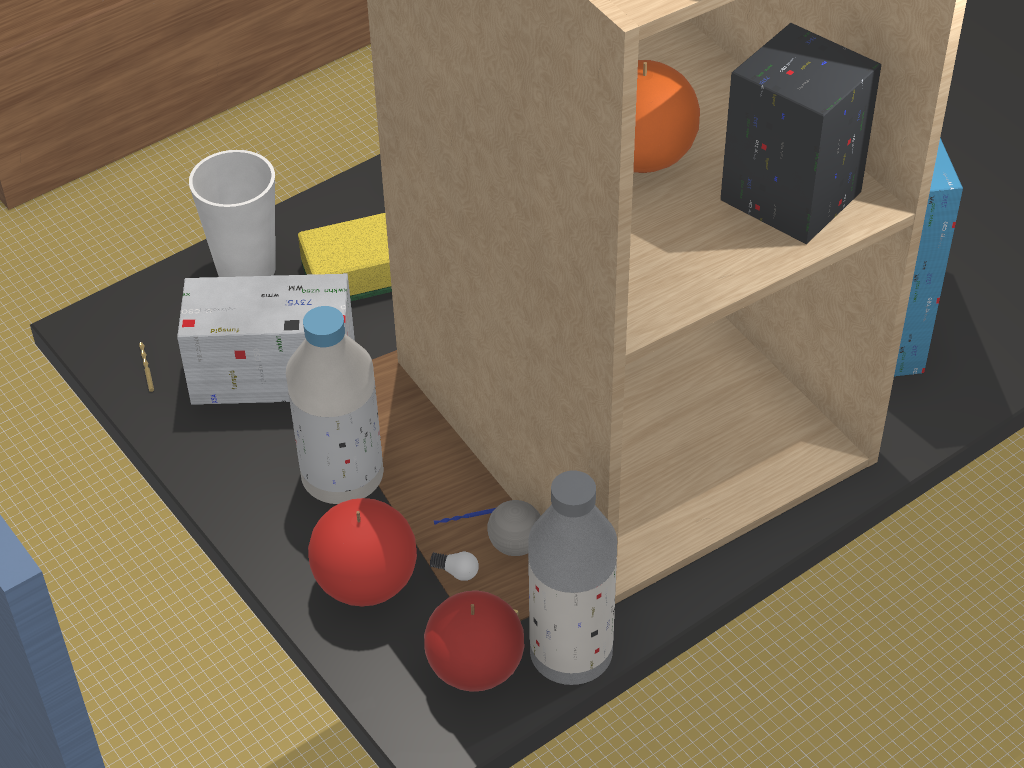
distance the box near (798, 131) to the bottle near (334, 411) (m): 0.41
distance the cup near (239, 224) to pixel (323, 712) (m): 0.87
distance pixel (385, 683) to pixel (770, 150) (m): 0.47
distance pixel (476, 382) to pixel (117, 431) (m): 0.31
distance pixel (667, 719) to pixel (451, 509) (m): 0.87
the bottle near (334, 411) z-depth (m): 1.44
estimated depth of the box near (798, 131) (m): 1.25
